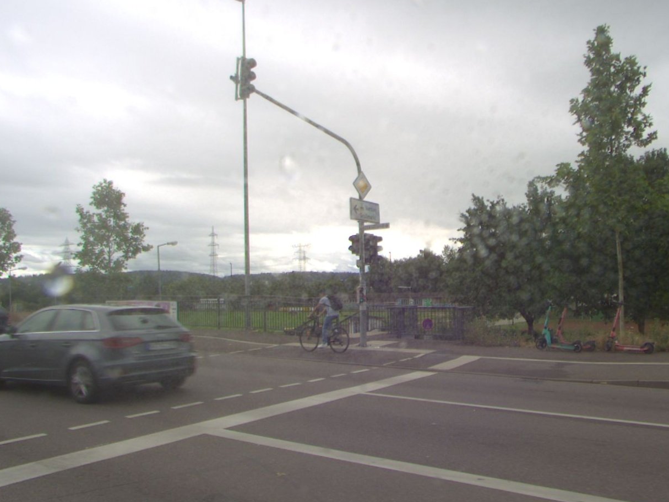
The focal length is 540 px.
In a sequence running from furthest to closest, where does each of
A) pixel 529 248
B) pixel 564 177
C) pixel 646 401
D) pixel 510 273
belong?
pixel 529 248 → pixel 510 273 → pixel 564 177 → pixel 646 401

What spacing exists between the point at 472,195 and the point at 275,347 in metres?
28.6

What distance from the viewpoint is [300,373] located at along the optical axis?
36.0ft

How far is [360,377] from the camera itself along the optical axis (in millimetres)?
10398

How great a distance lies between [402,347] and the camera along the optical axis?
49.7 feet

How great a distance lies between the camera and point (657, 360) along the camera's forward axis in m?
10.8

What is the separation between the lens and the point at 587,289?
37081 millimetres

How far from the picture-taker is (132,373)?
7.75 metres

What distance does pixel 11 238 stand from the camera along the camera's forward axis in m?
35.1

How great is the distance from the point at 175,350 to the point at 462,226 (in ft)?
124

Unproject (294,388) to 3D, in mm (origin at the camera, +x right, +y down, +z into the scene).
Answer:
(-666, 2255, 9188)

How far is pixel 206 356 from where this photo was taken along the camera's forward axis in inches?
338

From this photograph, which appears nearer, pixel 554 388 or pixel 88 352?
pixel 88 352

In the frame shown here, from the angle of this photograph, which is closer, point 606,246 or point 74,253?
point 74,253

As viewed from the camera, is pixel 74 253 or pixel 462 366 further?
pixel 74 253

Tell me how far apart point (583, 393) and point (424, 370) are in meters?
3.68

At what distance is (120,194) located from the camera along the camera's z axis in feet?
91.5

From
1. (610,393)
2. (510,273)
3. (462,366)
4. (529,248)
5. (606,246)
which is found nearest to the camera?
(610,393)

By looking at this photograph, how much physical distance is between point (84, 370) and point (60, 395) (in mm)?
1220

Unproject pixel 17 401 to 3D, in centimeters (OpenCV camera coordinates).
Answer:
(-465, 215, 833)

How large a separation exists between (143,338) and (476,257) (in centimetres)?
3498

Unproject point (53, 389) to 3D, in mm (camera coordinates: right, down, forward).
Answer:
(-4741, 2266, 9510)

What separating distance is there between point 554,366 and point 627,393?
2936mm
